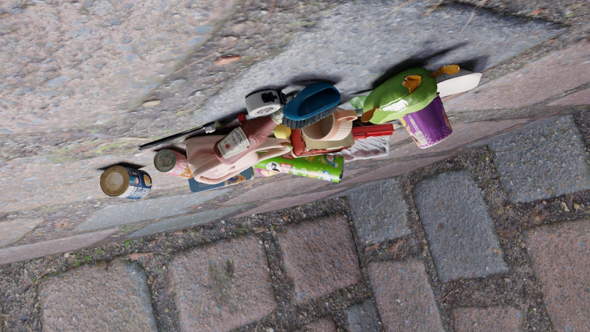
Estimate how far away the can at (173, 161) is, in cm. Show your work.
Edge pixels: (153, 162), (192, 174)
Physical size: about 9.7 cm
Size in the image = sqrt((192 - 153)^2 + (174 - 162)^2) = 41 px
Focal length: about 510 px
Distance = focal length * physical size / size in the image = 510 * 9.7 / 41 = 120.7 cm
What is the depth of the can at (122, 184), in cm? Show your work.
Edge pixels: (100, 178), (152, 185)
Physical size: about 12.6 cm
Size in the image = sqrt((152 - 100)^2 + (185 - 178)^2) = 52 px
Distance = focal length * physical size / size in the image = 510 * 12.6 / 52 = 123.6 cm
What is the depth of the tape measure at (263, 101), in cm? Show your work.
Edge pixels: (245, 107), (284, 97)
Physical size: about 7.5 cm
Size in the image = sqrt((284 - 245)^2 + (107 - 97)^2) = 40 px
Distance = focal length * physical size / size in the image = 510 * 7.5 / 40 = 95.6 cm
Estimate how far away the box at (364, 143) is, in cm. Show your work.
Edge pixels: (330, 153), (389, 147)
Physical size: about 16.6 cm
Size in the image = sqrt((389 - 330)^2 + (153 - 147)^2) = 59 px
Distance = focal length * physical size / size in the image = 510 * 16.6 / 59 = 143.5 cm
